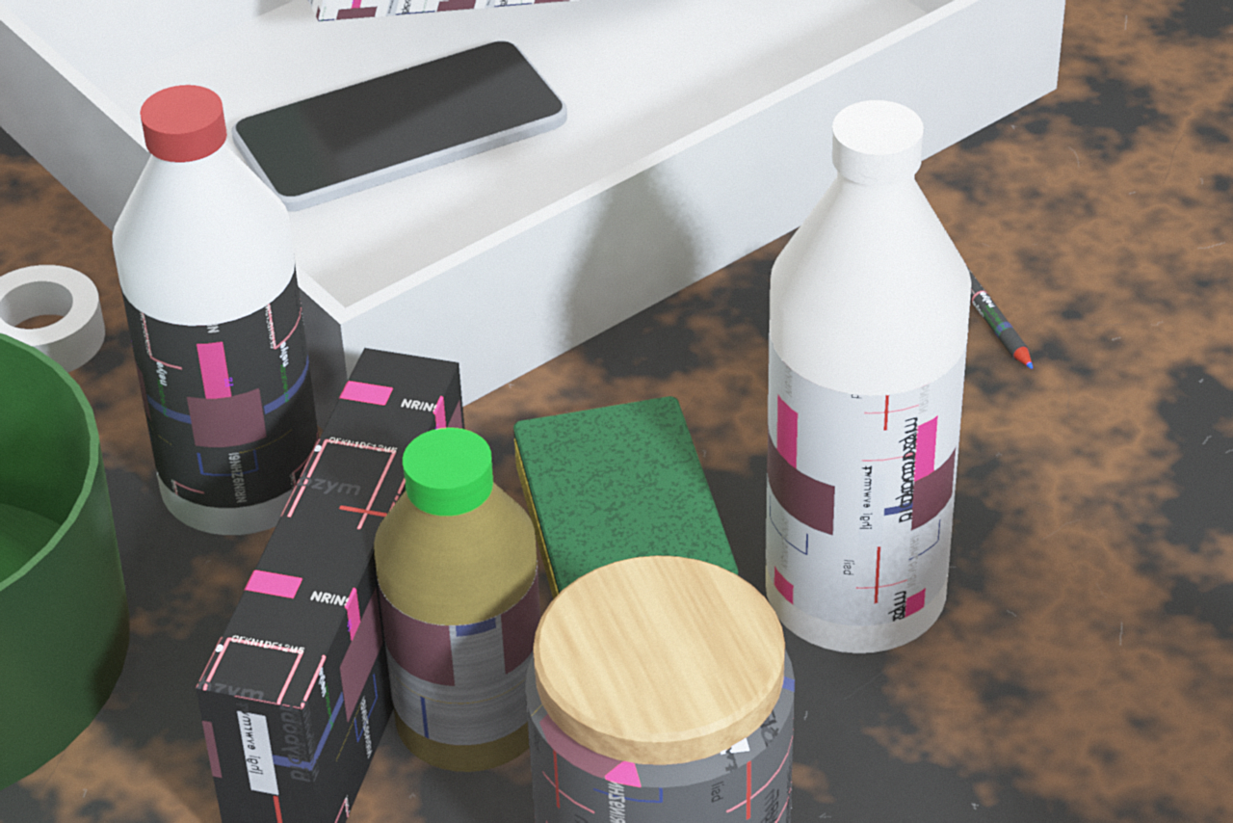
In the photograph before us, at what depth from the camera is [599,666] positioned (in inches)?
34.99

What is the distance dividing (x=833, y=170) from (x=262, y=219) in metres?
0.309

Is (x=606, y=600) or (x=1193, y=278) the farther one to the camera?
(x=1193, y=278)

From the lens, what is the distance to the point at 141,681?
3.411 ft

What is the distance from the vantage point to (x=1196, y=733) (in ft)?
3.306

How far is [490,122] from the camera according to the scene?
1.275 meters

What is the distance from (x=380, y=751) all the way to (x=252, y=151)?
0.360 meters

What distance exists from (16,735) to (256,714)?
118 millimetres

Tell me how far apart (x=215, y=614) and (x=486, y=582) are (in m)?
0.166

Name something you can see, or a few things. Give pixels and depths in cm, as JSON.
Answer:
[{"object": "box", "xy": [321, 610], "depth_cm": 94.6}, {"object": "phone", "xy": [398, 124], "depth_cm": 127.6}]

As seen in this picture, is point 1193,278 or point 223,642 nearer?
point 223,642

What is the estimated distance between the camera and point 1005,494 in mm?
1102

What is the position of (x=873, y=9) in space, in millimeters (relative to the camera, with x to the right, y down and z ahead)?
(126, -197, 1349)

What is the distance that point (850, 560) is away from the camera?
39.68 inches

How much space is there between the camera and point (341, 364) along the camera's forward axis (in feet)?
3.584

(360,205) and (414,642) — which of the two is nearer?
(414,642)

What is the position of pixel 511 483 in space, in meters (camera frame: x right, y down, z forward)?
(-0.043, 0.029, 1.114)

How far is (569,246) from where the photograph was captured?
1137 millimetres
